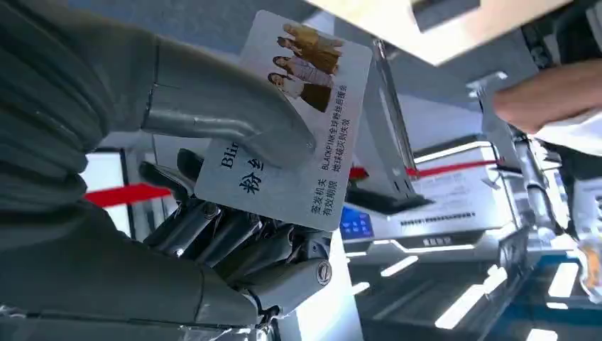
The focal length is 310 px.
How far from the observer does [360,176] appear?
4.434 ft

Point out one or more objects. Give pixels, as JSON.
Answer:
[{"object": "white card", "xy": [331, 153]}]

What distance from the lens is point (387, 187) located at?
1.25 m

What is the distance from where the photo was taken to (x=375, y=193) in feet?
4.24

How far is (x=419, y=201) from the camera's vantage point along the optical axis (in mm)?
1247

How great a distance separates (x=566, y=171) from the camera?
4.700 ft

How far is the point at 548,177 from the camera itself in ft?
5.13

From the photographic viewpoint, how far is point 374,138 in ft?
4.24
